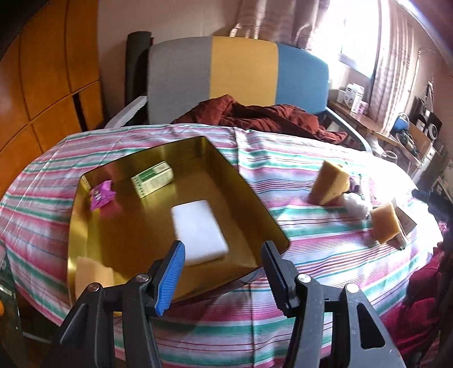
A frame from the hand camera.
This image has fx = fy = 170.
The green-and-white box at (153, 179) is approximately 4.3 cm in width.
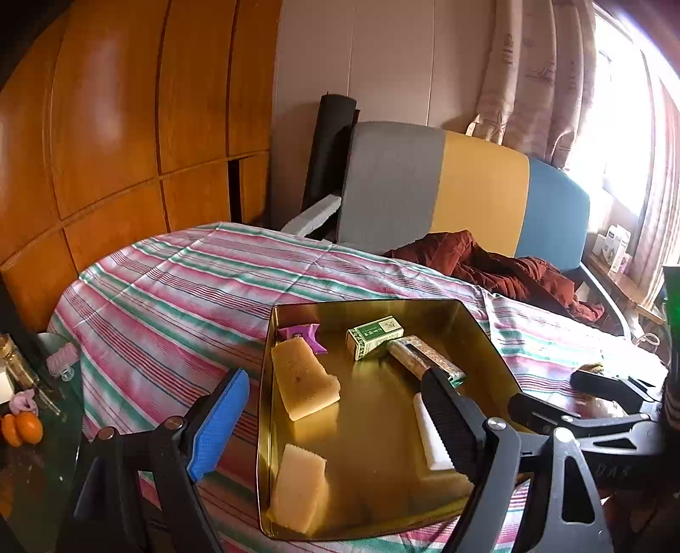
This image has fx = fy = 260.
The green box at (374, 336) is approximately 3.4 cm in width.
